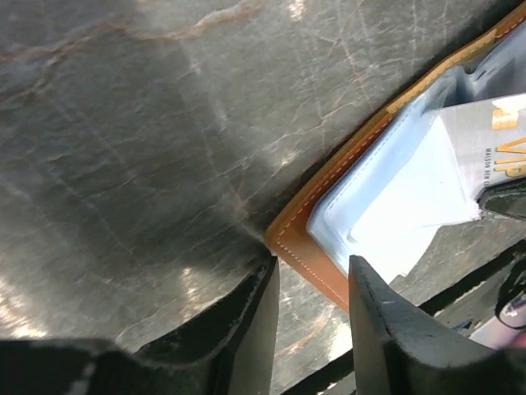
Measured sideways from the fingers, the position of the pale credit card is 0.073 meters right.
Projected onto the approach axis, the distance from the fingertips to the pale credit card comes to 0.037 meters.
